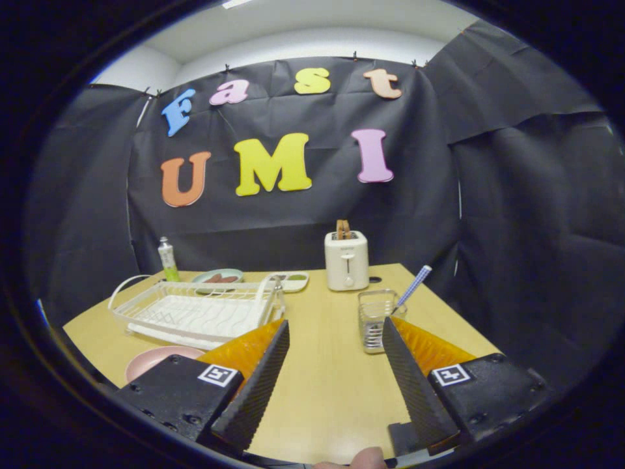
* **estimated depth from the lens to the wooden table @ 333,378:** 0.25 m
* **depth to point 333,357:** 0.31 m
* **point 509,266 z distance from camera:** 0.53 m
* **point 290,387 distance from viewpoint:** 0.24 m
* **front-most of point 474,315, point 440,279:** point 474,315
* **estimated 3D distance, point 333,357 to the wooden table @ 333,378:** 0.06 m
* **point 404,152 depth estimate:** 0.87 m
